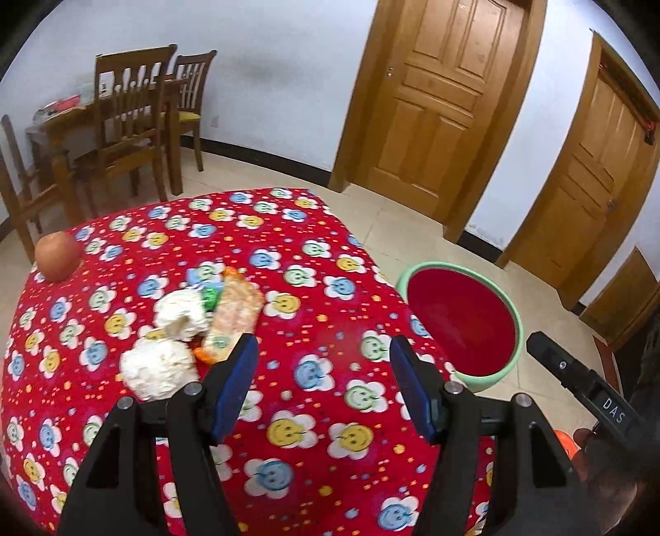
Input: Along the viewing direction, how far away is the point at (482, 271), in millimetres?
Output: It's roughly 1445 mm from the lens.
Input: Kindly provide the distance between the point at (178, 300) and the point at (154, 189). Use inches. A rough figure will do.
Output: That's roughly 66 in.
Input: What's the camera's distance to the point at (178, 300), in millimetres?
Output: Around 185 mm.
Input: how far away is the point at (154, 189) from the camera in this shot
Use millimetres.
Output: Around 1360 mm.
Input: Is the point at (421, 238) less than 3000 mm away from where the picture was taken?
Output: yes
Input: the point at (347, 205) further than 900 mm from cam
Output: yes
